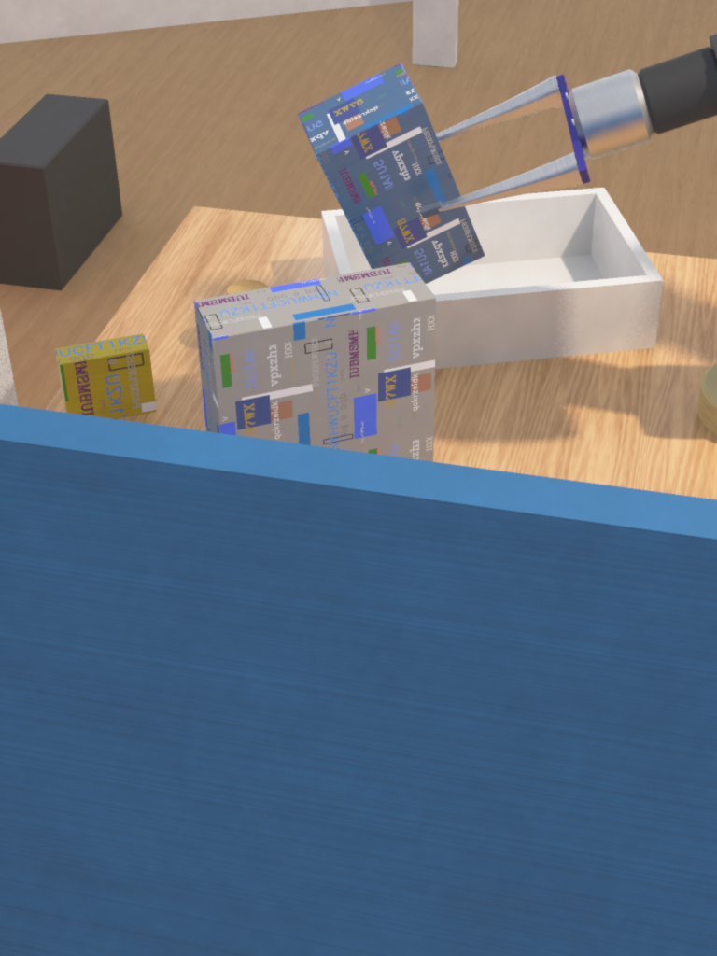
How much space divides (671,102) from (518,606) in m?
0.719

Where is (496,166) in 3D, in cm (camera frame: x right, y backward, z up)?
(33.6, -363.3, 76.1)

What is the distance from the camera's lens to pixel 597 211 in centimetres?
155.6

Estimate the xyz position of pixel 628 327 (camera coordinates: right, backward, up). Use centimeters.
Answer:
(26.1, -143.4, 14.5)

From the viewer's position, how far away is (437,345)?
1.414m

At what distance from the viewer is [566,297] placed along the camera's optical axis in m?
1.403

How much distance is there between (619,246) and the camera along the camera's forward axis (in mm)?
1494

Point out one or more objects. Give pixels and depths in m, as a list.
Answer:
- box (107, 377): 1.341 m

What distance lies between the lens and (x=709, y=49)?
1108 millimetres

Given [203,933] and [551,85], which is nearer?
[203,933]

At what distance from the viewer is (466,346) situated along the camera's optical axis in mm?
1419

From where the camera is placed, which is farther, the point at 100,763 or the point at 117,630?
the point at 100,763

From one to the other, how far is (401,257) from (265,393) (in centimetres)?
17.6

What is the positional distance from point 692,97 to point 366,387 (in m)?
0.325

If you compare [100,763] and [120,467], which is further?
[100,763]

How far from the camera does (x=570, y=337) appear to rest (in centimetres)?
143.1

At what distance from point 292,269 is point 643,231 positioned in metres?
1.934

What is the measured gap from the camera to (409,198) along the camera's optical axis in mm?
1159
